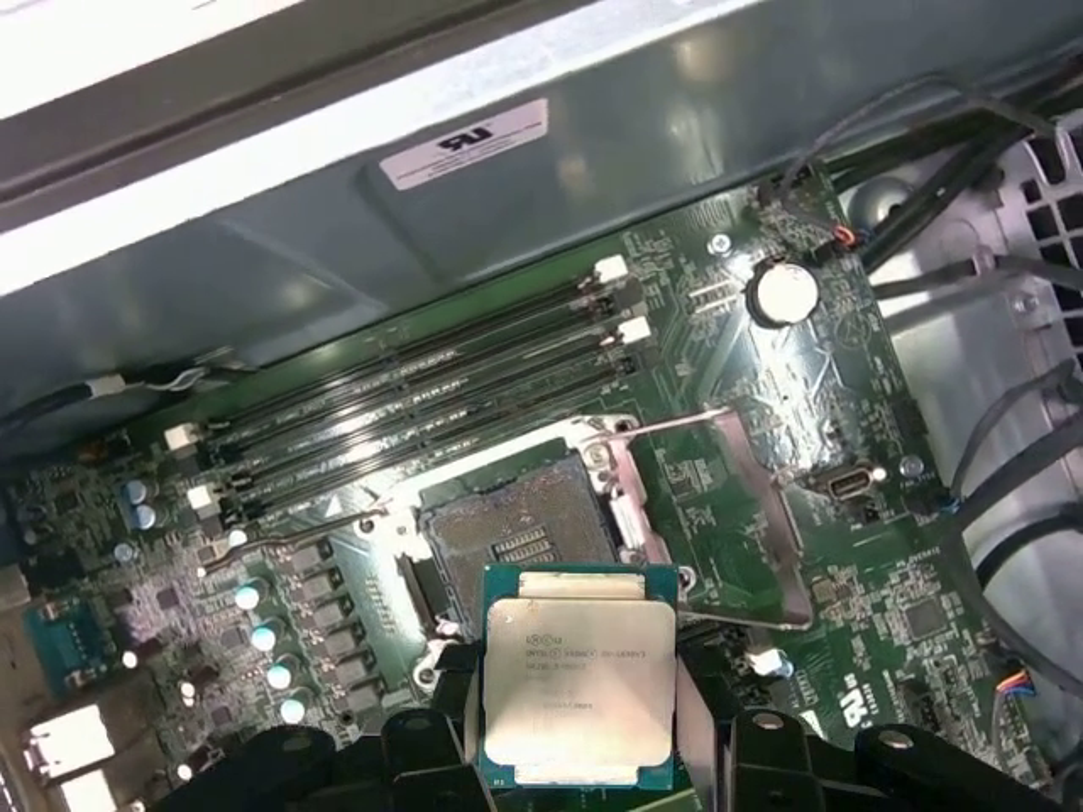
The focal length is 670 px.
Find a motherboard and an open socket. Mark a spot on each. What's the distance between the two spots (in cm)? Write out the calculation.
Motherboard: pixel (880, 584), depth ≈ 23.4 cm
Open socket: pixel (516, 530), depth ≈ 23.0 cm
Gap in the image plane ≈ 13.0 cm
Depth gap = 23.4 - 23.0 = 0.4 cm
Total distance = √(gap in the image plane² + depth gap²) = √(13.0² + 0.4²) = 13.0 cm
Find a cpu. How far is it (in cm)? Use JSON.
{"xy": [579, 669], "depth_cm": 14.5}
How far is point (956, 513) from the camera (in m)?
0.208
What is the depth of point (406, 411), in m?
0.231
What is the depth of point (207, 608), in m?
0.235
